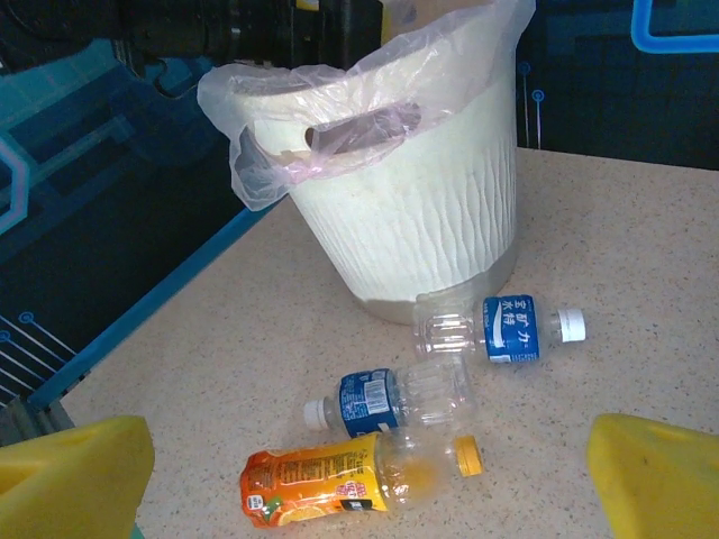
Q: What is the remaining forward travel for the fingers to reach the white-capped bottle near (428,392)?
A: 229 mm
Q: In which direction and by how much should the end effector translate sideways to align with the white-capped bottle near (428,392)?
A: 56 mm to the right
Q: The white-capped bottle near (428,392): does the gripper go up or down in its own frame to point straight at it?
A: down
